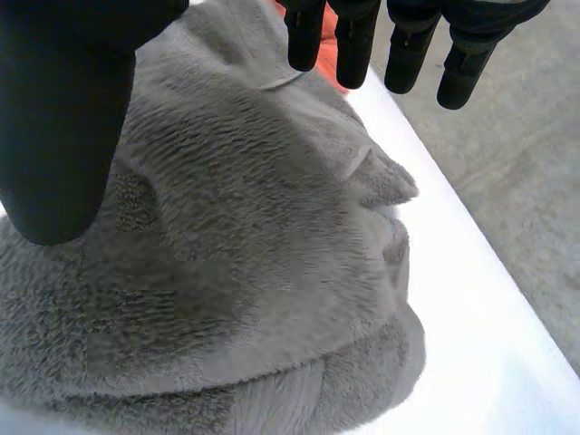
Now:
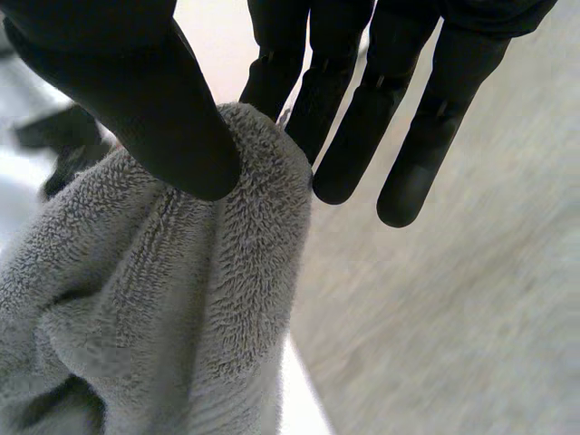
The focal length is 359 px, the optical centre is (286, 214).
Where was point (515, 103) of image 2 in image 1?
out of view
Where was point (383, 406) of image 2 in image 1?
[565, 208]
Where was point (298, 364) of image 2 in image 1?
[444, 177]
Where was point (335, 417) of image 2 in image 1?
[495, 226]
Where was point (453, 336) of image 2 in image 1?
out of view
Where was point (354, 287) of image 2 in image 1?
[523, 77]
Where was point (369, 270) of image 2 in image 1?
[548, 50]
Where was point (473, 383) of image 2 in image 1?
out of view
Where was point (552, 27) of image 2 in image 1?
out of view
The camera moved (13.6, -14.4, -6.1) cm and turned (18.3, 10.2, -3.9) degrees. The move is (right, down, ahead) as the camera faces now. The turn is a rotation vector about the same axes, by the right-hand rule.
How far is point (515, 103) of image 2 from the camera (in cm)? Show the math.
Match in image 1: out of view, so can't triangulate
Depth by eye ~ 65.7 cm
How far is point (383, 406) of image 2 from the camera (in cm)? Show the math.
Match in image 1: (565, 208)
Lens distortion: small
Corrected for the turn = (565, 208) rotated by (-18.3, -10.2, 3.9) degrees = (481, 337)
Shift in x = 481 - 383 = 98 px
Pixels from centre = 481 - 286 = 195 px
Depth = (focal length * move right - pixels from centre * move ahead) / shift = (359 * 13.6 - 195 * (-6.1)) / 98 = (4882.4 - (-1189.5)) / 98 = 6071.9 / 98 = 62.0 cm
